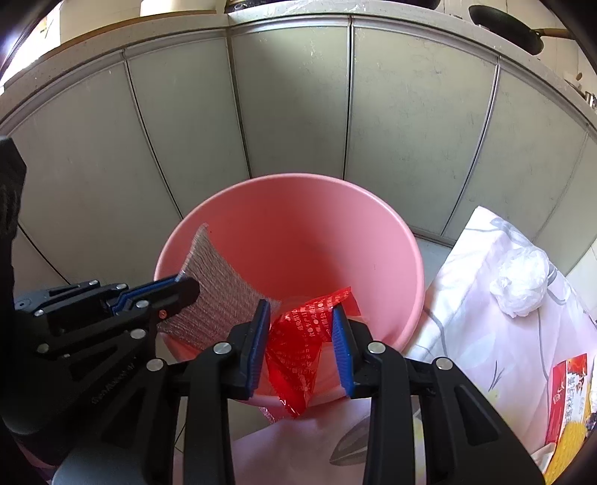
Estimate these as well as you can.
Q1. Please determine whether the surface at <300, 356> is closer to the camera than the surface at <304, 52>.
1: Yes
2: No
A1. 1

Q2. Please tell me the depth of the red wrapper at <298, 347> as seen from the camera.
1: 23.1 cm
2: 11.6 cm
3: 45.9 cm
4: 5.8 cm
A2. 2

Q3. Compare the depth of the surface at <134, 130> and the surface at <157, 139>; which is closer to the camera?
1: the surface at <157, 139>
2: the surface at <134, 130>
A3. 2

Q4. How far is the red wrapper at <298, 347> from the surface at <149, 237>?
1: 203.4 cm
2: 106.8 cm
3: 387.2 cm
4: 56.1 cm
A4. 4

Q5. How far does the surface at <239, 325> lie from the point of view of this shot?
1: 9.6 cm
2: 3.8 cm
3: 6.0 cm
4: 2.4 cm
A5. 1

